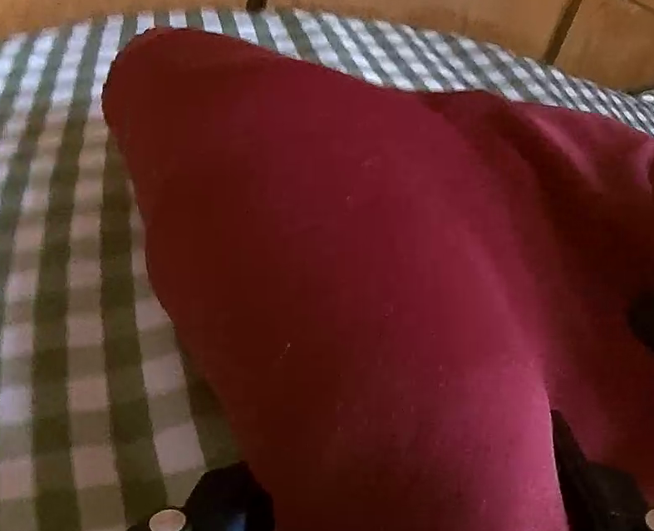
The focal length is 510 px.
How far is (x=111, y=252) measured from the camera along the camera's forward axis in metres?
0.217

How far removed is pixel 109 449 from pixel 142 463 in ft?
0.042

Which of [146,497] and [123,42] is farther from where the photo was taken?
[123,42]

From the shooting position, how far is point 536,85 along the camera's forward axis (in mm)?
457

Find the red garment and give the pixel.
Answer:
(384, 273)

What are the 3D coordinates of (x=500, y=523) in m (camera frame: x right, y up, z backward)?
(0.026, -0.041, -0.071)

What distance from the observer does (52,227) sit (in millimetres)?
221

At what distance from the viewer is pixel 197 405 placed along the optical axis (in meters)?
0.173

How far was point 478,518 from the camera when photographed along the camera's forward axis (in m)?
0.071

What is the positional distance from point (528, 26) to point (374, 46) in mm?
268

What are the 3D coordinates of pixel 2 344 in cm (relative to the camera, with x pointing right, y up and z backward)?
(-13.0, -2.7, -17.2)

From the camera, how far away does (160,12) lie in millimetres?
437

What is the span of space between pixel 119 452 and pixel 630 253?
0.186 metres

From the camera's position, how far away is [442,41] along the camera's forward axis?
1.583ft

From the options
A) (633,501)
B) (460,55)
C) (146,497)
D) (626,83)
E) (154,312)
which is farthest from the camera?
(626,83)

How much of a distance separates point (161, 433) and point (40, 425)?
0.149 ft

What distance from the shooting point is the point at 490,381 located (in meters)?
0.086

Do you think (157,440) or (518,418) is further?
(157,440)
